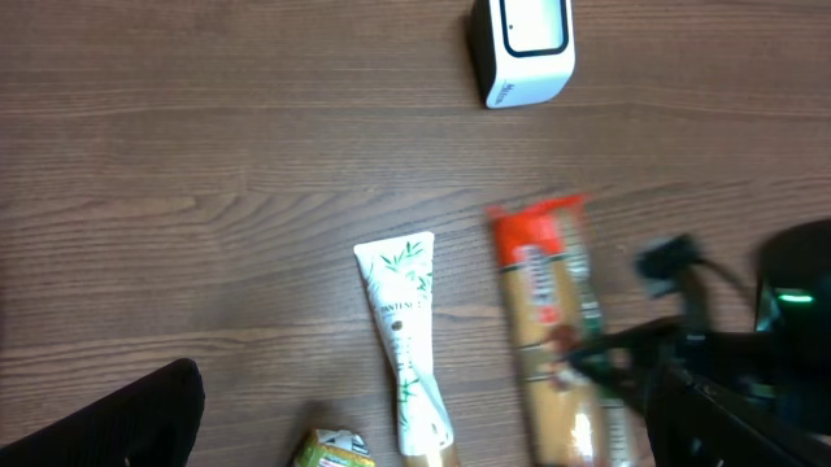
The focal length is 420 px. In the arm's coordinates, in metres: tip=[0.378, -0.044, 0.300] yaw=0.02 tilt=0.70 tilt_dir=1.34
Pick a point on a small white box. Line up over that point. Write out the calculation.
Small white box: pixel (520, 51)
Going straight down, the gripper lands at: (345, 341)
Gap right in the image ≈ 0.153 m
Gap up in the image ≈ 0.280 m
Image right, in the arm's axes = (cos(yaw), sin(yaw)) = (cos(0.02), sin(0.02)) = (1.000, 0.020)
Image up, in the arm's axes = (-sin(yaw), cos(yaw)) = (-0.020, 1.000)
Move = gap right × image right + gap up × image up = 0.153 × (1.000, 0.020) + 0.280 × (-0.020, 1.000) = (0.147, 0.283) m
Goal = tip + move = (0.378, -0.044) + (0.147, 0.283) = (0.525, 0.239) m
Length of the move = √(0.147² + 0.283²) = 0.319 m
Lined up to begin with (within 0.02 m)? 0.319 ≥ 0.02, so no
